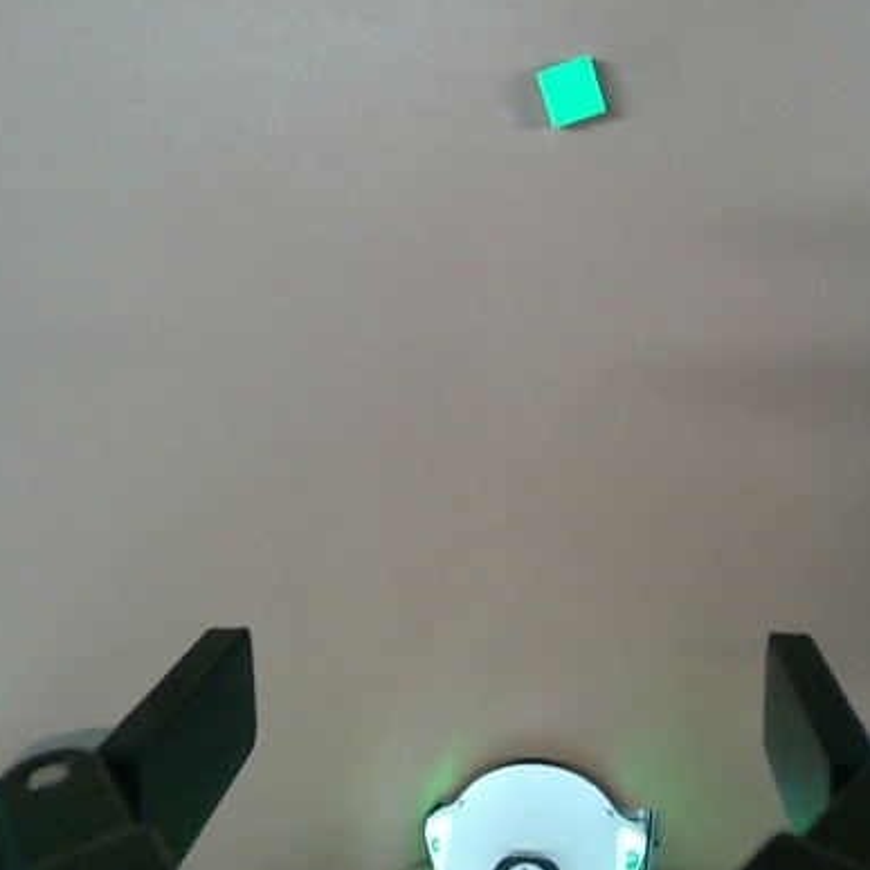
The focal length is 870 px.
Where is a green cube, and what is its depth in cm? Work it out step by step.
Position in the image: (572, 93)
Edge pixels: (563, 64), (580, 120)
Size in the image = √((580 − 563)² + (120 − 64)²) = 59 px
True size ≈ 3.5 cm
Distance from the camera = focal length × true size / size in the image = 870 × 3.5 / 59 = 51.6 cm
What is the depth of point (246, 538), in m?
0.679
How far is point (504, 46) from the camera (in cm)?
56.6
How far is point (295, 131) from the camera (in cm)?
59.0
